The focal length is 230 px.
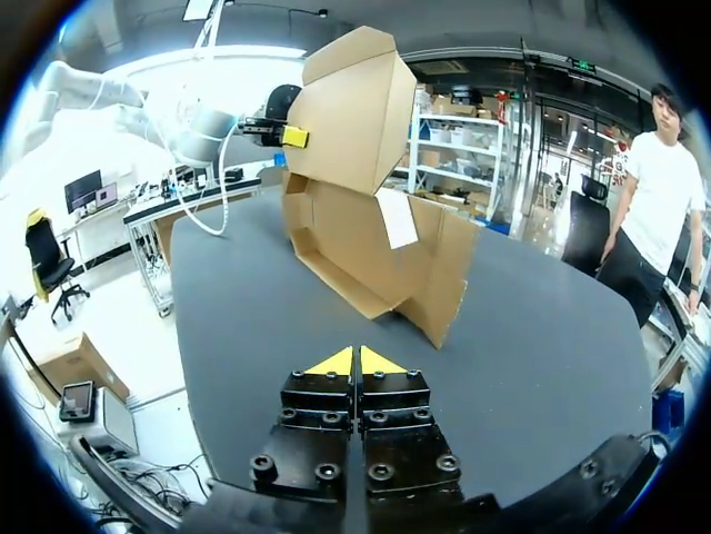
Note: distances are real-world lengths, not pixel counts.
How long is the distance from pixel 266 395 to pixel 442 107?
3.052m

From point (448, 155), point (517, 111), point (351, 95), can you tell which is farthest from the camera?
point (448, 155)

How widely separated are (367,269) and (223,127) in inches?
17.34

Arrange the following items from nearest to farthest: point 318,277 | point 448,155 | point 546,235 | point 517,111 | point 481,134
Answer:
point 318,277
point 517,111
point 481,134
point 448,155
point 546,235

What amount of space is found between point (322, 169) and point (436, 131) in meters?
2.921

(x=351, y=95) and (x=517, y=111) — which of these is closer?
(x=351, y=95)

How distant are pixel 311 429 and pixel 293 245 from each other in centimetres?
35.3

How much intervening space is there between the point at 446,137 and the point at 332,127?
2844 mm

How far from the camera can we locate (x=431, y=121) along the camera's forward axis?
8.351ft

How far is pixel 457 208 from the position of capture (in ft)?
8.362

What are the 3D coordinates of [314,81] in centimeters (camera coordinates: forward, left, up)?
(23.5, 5.6, 24.5)

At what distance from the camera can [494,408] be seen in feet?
0.498

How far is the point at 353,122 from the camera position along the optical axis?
19.1 centimetres

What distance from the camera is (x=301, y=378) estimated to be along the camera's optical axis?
8.3 cm

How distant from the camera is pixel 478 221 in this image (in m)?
2.279

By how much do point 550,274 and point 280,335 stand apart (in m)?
0.500

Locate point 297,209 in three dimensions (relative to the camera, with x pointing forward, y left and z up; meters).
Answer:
(0.405, 0.109, 0.104)

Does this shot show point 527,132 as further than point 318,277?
Yes

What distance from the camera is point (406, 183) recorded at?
323.1cm

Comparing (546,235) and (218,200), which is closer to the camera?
(218,200)

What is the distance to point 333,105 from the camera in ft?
0.689

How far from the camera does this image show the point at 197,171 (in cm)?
113.7

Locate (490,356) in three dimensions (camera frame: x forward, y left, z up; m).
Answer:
(0.206, -0.140, -0.094)
